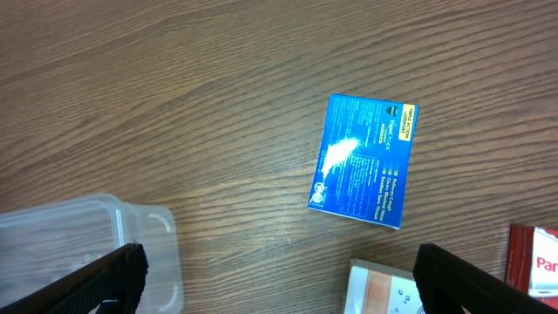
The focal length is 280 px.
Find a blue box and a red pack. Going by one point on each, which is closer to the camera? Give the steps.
Blue box: pixel (364, 161), depth ≈ 25.9 cm
Red pack: pixel (536, 261), depth ≈ 22.0 cm
Depths: 22.0 < 25.9
Closer: red pack
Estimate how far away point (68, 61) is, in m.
0.37
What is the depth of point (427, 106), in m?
0.28
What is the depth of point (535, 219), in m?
0.25
